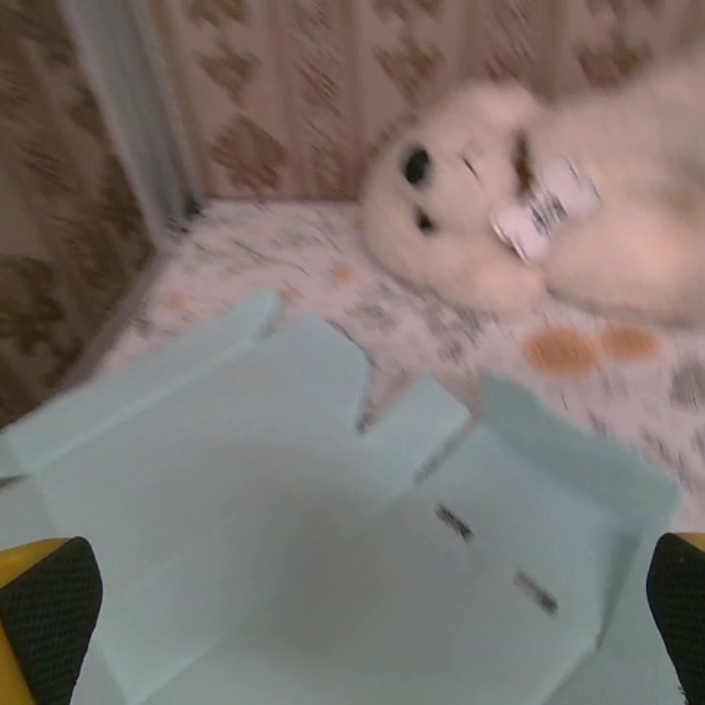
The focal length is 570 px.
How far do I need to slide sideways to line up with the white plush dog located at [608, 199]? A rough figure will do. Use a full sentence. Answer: With respect to the gripper tips, the lateral displacement of the white plush dog located at [608, 199] is 125mm right.
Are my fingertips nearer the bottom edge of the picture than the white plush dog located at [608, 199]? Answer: Yes.
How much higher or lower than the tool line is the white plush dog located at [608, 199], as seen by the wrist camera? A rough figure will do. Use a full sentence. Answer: In the eye-in-hand camera, the up/down gap between the gripper's aim and the white plush dog located at [608, 199] is 15mm up.
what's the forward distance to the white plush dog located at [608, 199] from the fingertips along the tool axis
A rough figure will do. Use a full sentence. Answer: The forward distance from the fingertips along the gripper's axis to the white plush dog located at [608, 199] is 232mm.
